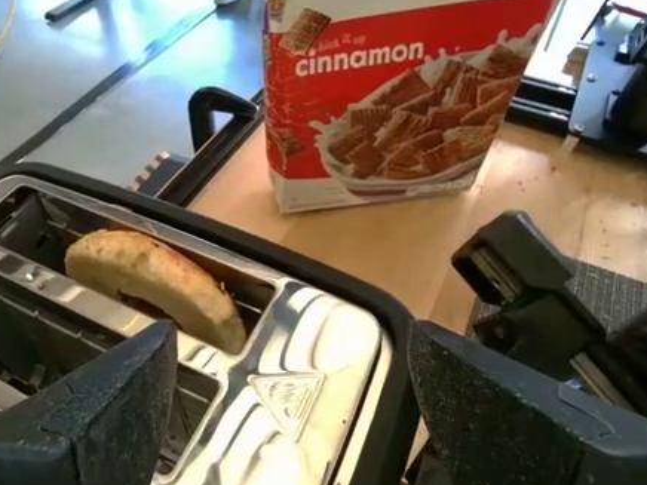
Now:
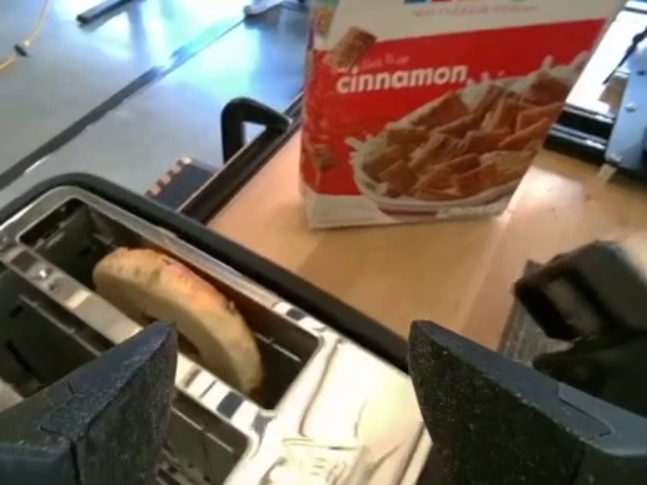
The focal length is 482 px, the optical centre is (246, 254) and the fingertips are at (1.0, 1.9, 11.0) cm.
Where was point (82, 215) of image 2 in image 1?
[34, 203]
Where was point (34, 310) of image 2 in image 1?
out of view
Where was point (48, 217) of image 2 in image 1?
out of view
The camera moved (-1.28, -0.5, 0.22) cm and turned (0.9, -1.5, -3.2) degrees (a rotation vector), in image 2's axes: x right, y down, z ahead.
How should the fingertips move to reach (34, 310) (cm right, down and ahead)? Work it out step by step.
Match in image 1: out of view, so can't triangulate
Depth by eye: about 20.4 cm
Right of the camera = (x - centre x) * depth / focal length = (34 - 246) * 20.4 / 482 = -9.0 cm
Down from the camera = (y - centre y) * depth / focal length = (310 - 254) * 20.4 / 482 = 2.4 cm
From the fingertips = (right, down, depth) - fingertips = (-9.0, 2.4, 20.4) - (1.0, 1.9, 11.0) = (-10.0, 0.5, 9.4) cm
If I closed now, would that point be between the fingertips? no
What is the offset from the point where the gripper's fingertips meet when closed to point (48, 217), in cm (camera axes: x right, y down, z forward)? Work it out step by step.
Match in image 1: out of view, so can't triangulate
Depth by eye: about 22.6 cm
Right of the camera = (x - centre x) * depth / focal length = (48 - 246) * 22.6 / 482 = -9.3 cm
Down from the camera = (y - centre y) * depth / focal length = (217 - 254) * 22.6 / 482 = -1.7 cm
From the fingertips = (right, down, depth) - fingertips = (-9.3, -1.7, 22.6) - (1.0, 1.9, 11.0) = (-10.3, -3.6, 11.6) cm
If I closed now, would that point be between the fingertips? no
